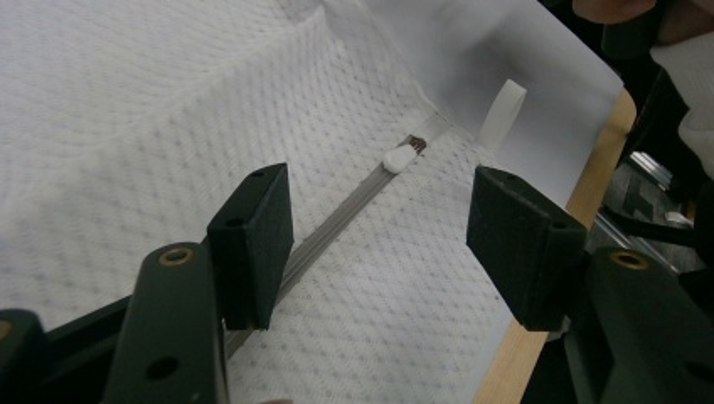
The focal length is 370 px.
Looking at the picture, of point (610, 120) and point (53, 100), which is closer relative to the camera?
point (53, 100)

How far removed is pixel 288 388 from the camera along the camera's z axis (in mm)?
125

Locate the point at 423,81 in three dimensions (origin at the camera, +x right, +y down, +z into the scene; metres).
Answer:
(0.042, -0.073, 0.222)

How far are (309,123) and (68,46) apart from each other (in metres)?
0.103

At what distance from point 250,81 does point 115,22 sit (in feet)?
0.221

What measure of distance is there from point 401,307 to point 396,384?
3.0 centimetres

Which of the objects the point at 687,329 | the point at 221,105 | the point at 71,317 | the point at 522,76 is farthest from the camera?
the point at 522,76

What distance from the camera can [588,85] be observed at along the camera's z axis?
0.295 m

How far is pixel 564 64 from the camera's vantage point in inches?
11.65

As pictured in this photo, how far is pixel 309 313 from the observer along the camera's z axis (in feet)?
0.454

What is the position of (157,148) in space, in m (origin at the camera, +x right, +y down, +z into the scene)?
(-0.077, -0.021, 0.142)

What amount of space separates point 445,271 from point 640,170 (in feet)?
5.490

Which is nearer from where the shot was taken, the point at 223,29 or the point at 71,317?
the point at 71,317

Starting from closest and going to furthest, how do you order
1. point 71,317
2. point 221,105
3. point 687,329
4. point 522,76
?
1. point 687,329
2. point 71,317
3. point 221,105
4. point 522,76

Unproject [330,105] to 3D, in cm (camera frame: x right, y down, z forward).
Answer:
(-1.2, -4.9, 18.6)

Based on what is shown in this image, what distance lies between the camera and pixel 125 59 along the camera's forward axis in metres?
0.156

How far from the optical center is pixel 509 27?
0.953 ft

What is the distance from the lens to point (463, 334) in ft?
0.516

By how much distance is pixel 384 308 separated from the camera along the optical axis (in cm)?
15.1

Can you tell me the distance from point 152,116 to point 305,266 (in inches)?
3.37

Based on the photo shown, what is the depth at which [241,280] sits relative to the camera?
78 mm

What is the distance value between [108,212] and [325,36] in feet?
0.425
